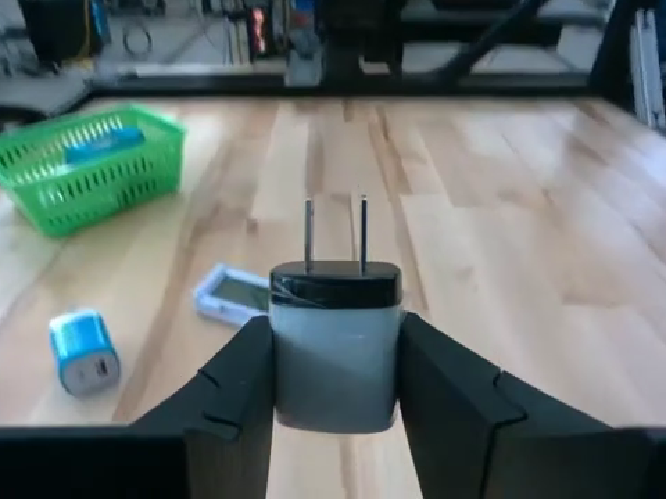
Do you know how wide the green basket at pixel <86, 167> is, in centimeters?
Best guess: 14.2 centimeters.

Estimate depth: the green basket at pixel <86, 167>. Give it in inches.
Looks like 13.7 inches.

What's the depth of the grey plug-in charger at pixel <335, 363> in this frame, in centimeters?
I'd estimate 8.7 centimeters.

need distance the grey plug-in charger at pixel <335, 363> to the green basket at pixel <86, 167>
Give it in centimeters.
The distance is about 32.3 centimeters.

